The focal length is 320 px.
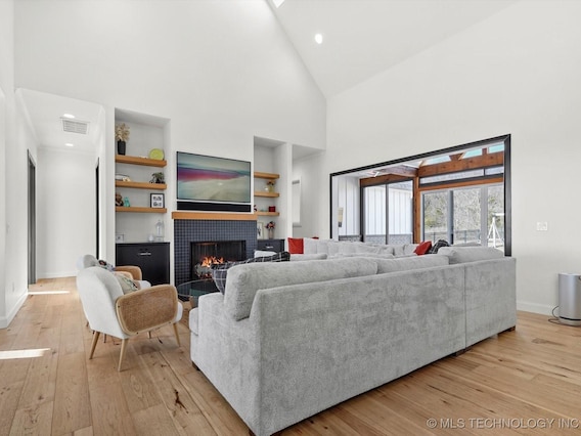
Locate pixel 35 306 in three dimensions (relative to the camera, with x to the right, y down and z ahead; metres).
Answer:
(-3.36, 1.17, 4.22)

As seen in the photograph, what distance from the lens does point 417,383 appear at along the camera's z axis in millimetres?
2188

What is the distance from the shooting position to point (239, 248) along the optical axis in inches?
229

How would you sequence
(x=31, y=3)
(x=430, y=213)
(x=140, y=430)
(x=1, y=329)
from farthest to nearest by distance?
(x=430, y=213) → (x=31, y=3) → (x=1, y=329) → (x=140, y=430)

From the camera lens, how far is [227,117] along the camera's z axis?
568 centimetres

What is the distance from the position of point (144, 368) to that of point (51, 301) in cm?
311

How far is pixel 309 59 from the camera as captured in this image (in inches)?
259

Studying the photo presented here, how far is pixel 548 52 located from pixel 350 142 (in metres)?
3.23

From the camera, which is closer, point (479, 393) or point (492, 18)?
point (479, 393)

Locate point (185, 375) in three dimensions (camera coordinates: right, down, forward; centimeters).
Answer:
(-74, 111, 228)

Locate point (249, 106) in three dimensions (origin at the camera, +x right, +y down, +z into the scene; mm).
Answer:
(-765, -2043, 5965)

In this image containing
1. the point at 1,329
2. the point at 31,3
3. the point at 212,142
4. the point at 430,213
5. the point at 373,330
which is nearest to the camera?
the point at 373,330

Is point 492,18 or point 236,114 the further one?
point 236,114

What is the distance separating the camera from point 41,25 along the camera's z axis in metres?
4.05

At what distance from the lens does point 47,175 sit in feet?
21.1

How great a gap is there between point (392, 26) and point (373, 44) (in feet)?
1.49

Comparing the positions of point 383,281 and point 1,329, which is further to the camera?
point 1,329

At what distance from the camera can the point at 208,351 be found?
2058mm

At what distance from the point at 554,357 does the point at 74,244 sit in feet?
25.5

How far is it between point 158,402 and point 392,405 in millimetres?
1381

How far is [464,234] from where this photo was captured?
717 cm

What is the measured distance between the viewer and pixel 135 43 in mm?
4761

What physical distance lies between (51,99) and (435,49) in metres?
5.56
